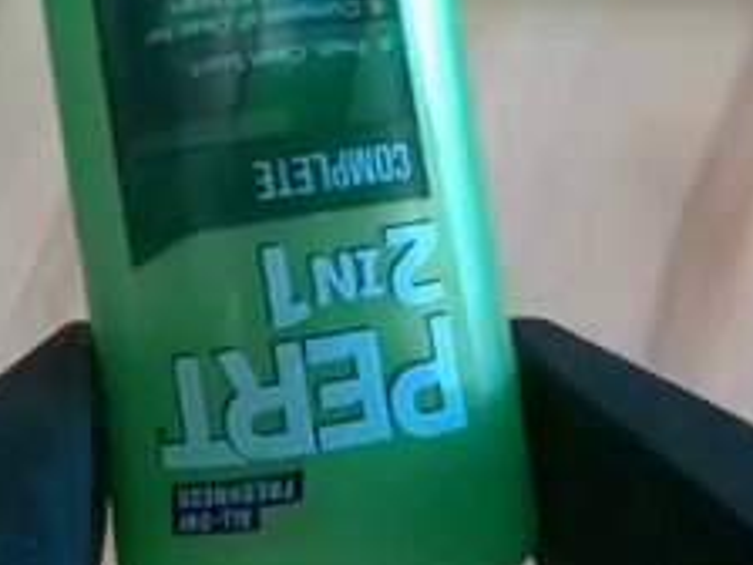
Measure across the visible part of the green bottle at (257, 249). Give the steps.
Real size ≈ 3.5 cm
Endpoints: (84, 273), (487, 219)
Size in the image = √((487 - 84)² + (273 - 219)²) = 407 px
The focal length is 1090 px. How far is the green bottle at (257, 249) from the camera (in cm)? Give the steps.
Depth = focal length · real size / size in the image = 1090 · 3.5 / 407 = 9.4 cm
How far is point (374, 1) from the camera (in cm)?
9.2
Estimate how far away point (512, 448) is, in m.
0.093
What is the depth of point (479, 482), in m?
0.089
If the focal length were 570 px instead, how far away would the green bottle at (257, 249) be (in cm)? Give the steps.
Depth = focal length · real size / size in the image = 570 · 3.5 / 407 = 4.9 cm
